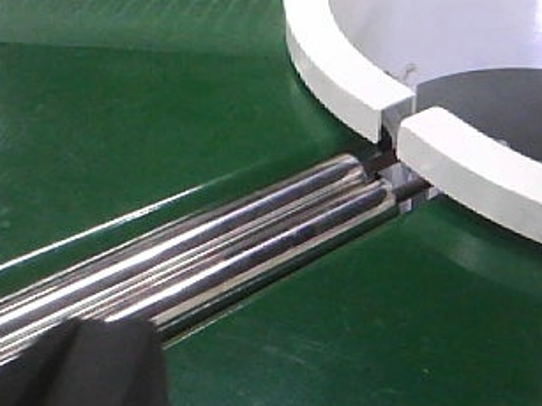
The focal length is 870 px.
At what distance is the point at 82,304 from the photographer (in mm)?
552

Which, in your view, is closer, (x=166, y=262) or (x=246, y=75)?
(x=166, y=262)

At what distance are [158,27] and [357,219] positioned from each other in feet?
1.051

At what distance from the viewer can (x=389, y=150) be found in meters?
0.649

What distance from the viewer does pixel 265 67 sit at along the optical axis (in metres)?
0.755

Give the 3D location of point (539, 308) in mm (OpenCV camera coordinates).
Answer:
(164, 65, 527)

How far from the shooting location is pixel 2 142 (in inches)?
26.79

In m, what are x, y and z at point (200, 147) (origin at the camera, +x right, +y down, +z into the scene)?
(-0.054, -0.042, 0.668)

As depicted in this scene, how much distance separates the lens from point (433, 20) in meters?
1.014

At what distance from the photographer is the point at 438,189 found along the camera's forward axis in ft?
1.956

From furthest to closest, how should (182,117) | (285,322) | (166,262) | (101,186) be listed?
(182,117), (101,186), (166,262), (285,322)

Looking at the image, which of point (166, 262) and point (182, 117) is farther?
point (182, 117)

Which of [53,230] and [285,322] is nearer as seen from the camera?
[285,322]

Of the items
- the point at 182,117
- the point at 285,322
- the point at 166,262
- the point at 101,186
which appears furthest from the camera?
the point at 182,117

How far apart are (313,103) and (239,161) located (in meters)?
0.094

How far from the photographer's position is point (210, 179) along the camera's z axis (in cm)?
63.9

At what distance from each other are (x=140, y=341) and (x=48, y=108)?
0.627m

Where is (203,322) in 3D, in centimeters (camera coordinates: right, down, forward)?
(-4.0, 7.1, 53.6)

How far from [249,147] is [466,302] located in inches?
8.56

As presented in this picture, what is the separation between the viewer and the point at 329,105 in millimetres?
679

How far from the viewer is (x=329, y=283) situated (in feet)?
1.808

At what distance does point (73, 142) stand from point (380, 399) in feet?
1.071

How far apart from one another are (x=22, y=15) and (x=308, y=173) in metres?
0.366
